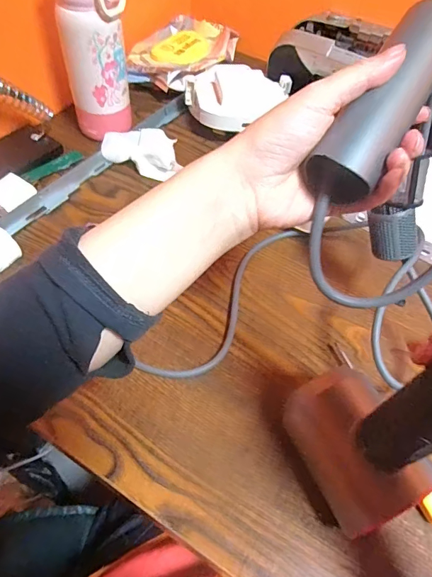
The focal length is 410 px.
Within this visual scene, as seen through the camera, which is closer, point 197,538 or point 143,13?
point 197,538

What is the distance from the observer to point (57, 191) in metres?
0.491

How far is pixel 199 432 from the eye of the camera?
1.145 ft

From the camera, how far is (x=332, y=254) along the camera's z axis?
479 millimetres

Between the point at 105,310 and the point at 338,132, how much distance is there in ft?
0.506

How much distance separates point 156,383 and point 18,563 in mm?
306

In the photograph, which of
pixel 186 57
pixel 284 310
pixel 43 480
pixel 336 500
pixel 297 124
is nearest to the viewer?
pixel 297 124

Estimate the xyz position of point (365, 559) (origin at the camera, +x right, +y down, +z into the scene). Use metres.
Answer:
(0.110, 0.200, 0.305)

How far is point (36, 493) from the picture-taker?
2.429 ft

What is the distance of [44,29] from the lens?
0.517 metres

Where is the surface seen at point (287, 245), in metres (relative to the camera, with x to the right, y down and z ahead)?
(0.083, -0.050, 0.479)

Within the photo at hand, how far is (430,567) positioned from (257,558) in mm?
128

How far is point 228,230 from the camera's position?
0.755 feet

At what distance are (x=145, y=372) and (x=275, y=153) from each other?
238 mm

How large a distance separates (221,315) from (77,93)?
33.3 cm

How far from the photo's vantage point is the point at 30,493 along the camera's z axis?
0.729 meters

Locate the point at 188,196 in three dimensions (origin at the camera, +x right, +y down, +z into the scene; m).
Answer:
(-0.015, -0.050, 0.225)

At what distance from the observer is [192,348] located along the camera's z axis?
0.396 metres

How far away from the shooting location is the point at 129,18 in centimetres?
65.9

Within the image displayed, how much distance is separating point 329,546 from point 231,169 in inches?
11.03

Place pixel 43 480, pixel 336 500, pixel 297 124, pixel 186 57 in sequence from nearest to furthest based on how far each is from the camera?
1. pixel 297 124
2. pixel 336 500
3. pixel 186 57
4. pixel 43 480

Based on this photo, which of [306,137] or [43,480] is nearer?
[306,137]

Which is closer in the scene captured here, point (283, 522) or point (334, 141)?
point (334, 141)
